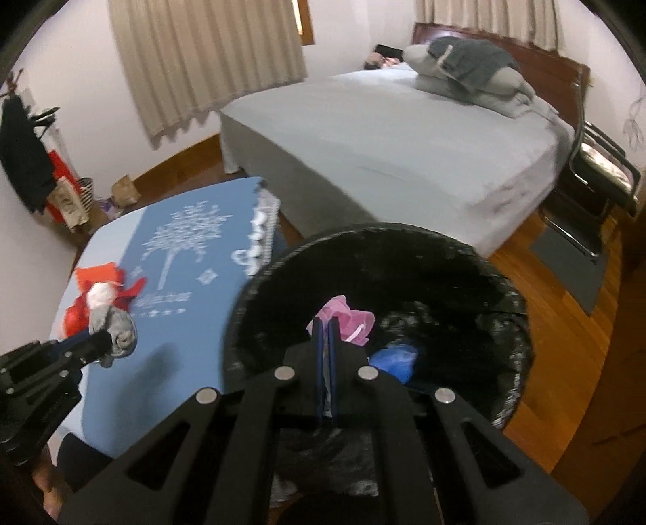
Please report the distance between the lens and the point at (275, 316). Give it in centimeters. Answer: 31.7
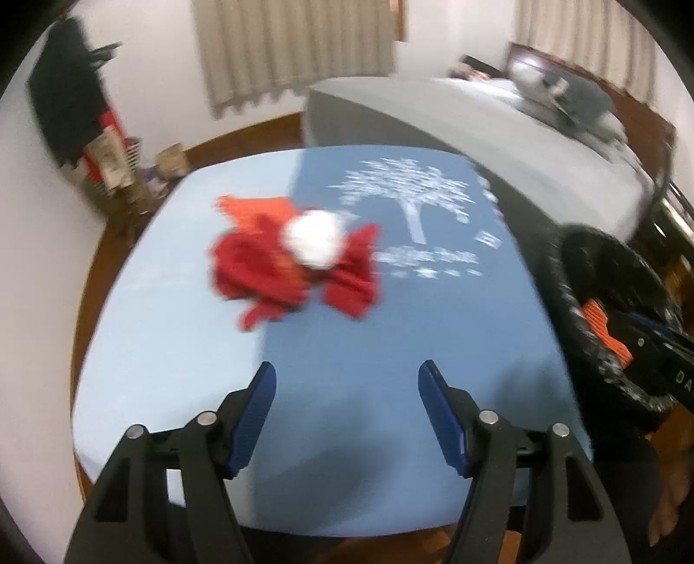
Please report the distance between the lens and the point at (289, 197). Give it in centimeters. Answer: 37.1
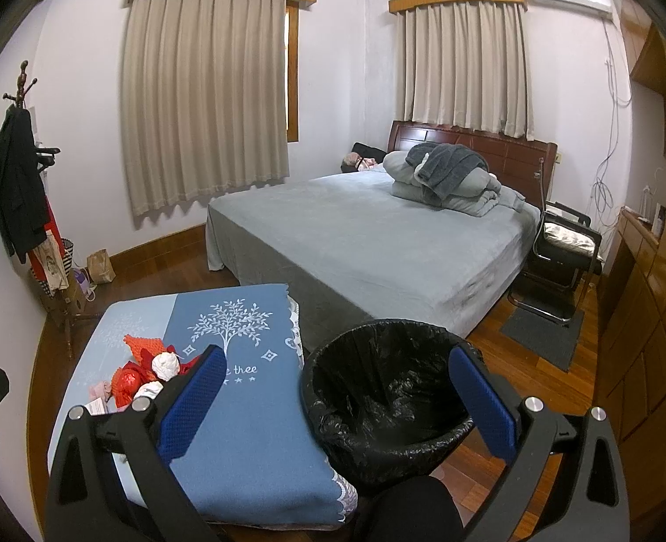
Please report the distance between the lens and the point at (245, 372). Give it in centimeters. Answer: 48.7
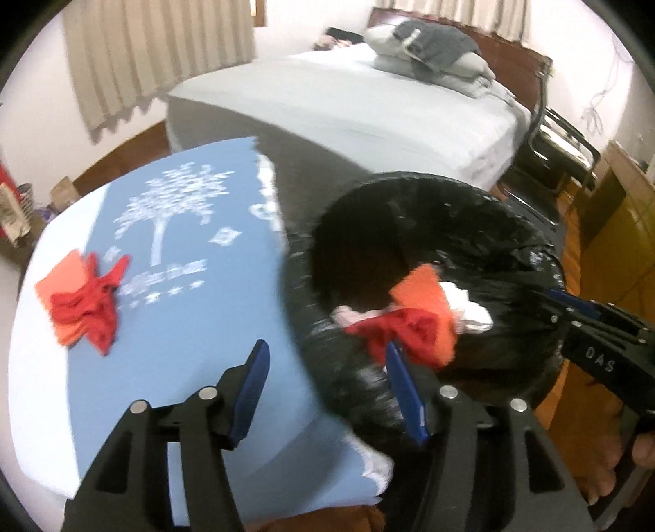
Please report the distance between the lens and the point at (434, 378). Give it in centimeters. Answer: 8.4
